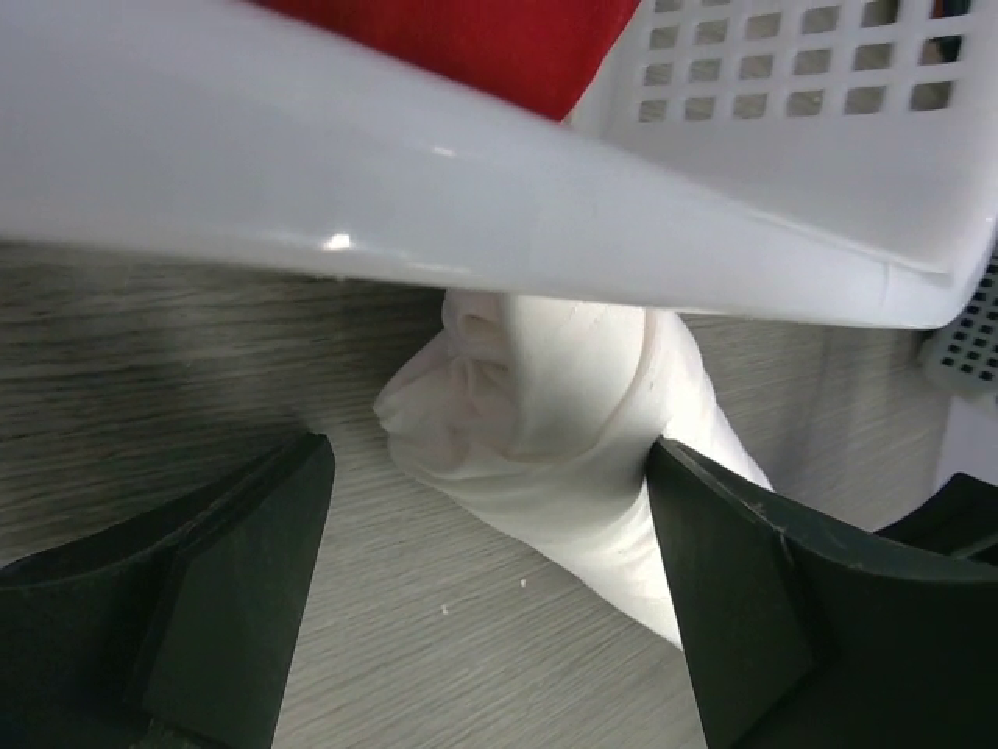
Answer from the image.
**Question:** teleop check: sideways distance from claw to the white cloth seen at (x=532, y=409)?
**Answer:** right: 0.4 inches

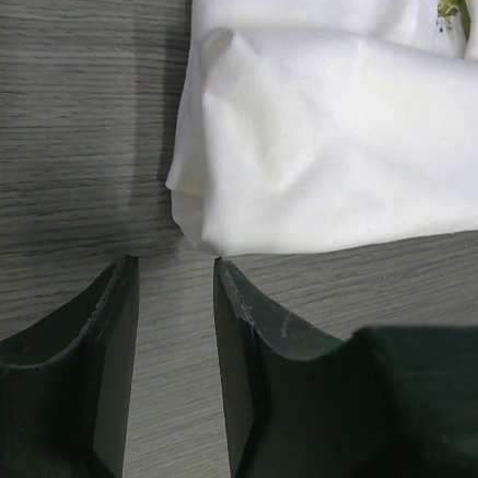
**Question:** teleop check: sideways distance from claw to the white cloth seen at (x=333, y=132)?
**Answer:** right: 2.3 inches

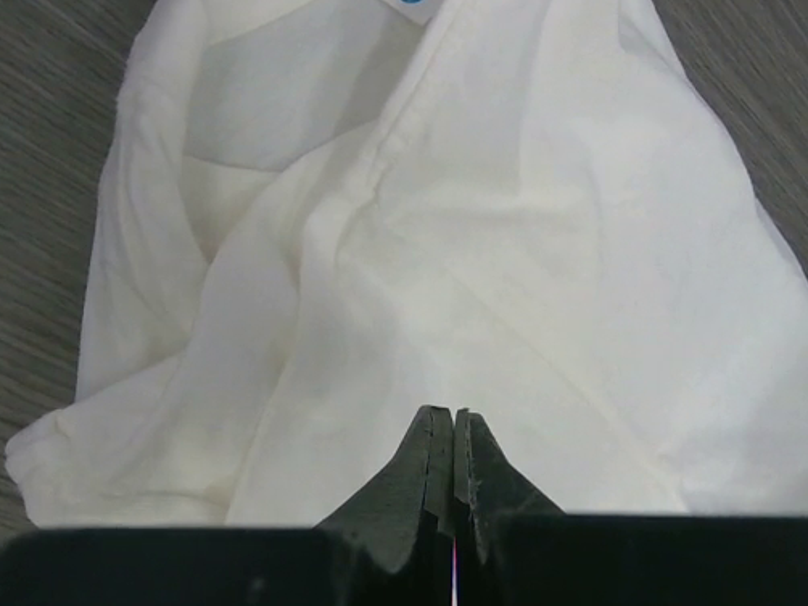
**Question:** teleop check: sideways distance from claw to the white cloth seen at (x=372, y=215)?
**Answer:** left: 0.9 inches

